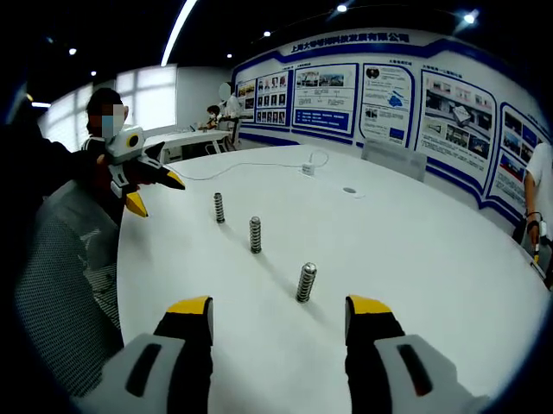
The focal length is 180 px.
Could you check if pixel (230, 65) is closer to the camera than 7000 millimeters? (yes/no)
Yes.
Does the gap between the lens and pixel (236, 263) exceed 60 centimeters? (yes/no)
No.
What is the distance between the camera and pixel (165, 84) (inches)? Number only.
113.8
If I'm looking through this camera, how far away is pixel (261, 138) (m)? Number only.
3.679
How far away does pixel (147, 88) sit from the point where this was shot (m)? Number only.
2.654
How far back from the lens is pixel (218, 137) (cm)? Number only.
211.8
